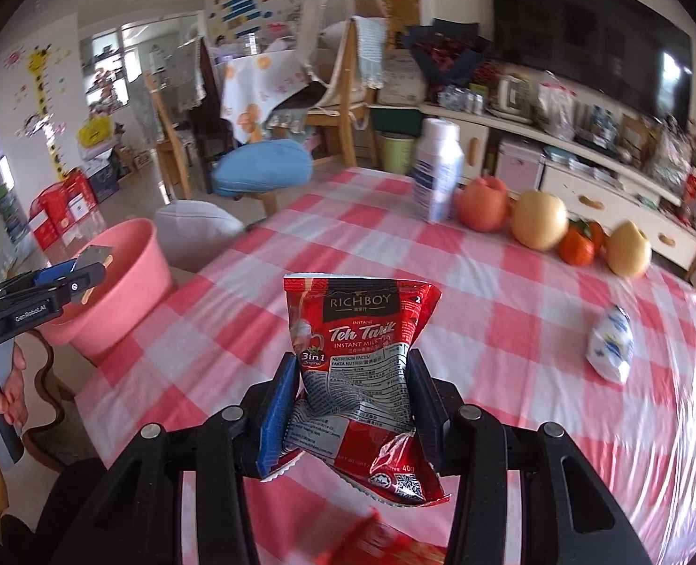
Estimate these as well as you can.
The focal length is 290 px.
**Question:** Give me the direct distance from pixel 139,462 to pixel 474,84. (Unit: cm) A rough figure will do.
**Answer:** I'd say 162 cm.

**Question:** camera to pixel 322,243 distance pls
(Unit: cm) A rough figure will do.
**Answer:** The camera is 35 cm from pixel 322,243.

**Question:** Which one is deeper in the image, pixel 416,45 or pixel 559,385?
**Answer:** Pixel 416,45 is farther.

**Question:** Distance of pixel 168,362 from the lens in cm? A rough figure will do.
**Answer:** Depth: 23 cm.

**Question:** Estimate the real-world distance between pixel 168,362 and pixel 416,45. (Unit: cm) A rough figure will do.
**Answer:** 154 cm or so.

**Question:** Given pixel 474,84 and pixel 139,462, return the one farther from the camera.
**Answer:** It's pixel 474,84.

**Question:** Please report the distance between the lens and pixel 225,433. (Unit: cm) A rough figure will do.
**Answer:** It's about 6 cm away.

